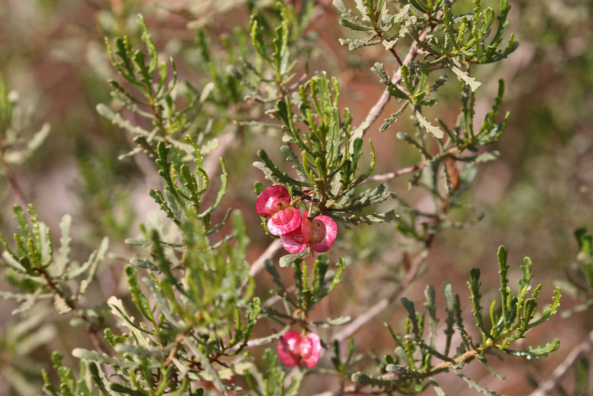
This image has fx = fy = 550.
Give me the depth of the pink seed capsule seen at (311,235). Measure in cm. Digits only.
15.1

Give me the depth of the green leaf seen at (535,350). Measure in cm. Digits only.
16.2

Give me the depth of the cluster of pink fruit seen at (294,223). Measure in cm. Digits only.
15.2

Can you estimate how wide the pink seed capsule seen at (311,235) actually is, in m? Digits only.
0.016

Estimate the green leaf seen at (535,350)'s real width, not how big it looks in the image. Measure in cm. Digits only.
0.3

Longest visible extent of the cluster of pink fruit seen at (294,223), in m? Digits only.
0.024

